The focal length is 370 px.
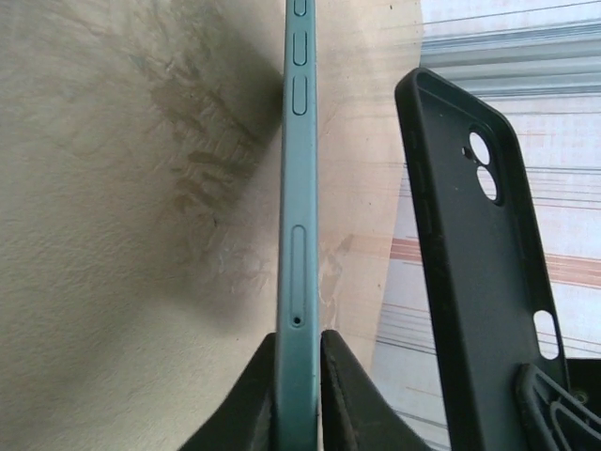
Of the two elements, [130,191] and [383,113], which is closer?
[130,191]

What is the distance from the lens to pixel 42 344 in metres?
0.078

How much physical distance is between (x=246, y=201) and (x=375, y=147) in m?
0.193

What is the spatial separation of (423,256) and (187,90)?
90 mm

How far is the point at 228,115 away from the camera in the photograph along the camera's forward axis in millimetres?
127

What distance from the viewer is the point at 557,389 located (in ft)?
0.426

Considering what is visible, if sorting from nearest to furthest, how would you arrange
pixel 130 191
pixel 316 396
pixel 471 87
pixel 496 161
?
pixel 316 396
pixel 130 191
pixel 496 161
pixel 471 87

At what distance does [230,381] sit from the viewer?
14.5 centimetres

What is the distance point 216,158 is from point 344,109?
0.132m

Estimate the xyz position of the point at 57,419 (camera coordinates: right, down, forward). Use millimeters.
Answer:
(-54, 45, 82)

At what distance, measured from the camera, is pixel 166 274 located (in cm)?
10.9

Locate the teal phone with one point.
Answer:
(297,236)

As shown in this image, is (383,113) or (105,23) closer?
(105,23)

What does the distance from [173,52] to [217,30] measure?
0.023 meters

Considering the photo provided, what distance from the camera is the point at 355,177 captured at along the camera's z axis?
0.873ft

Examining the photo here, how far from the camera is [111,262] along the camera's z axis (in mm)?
91

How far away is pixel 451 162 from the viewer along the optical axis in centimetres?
13.9

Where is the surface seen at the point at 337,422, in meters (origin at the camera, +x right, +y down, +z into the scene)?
(0.007, 0.033, 0.060)
